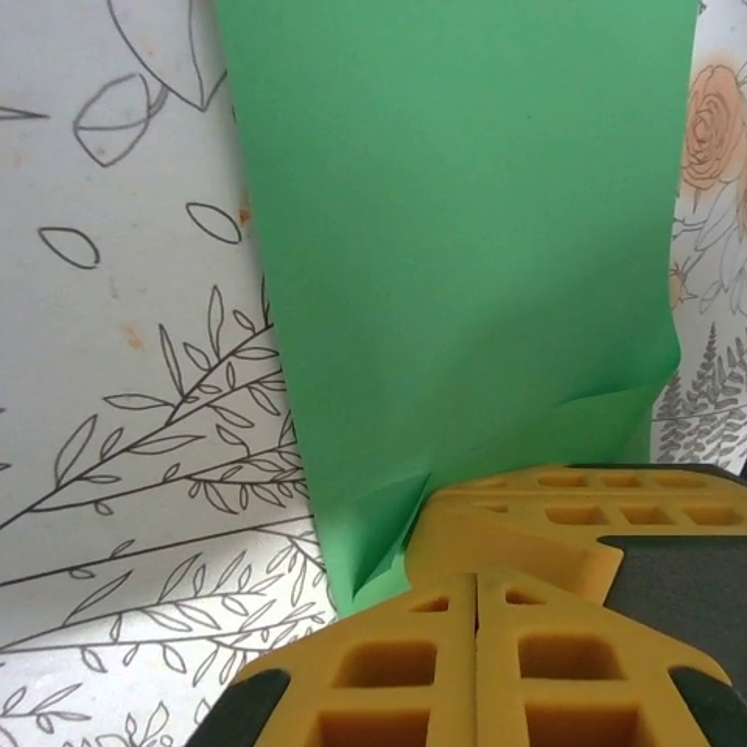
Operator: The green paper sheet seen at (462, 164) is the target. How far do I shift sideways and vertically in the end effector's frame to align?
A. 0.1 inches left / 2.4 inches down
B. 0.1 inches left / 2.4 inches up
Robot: B
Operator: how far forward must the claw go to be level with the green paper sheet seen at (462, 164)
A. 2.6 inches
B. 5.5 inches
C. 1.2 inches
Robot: C
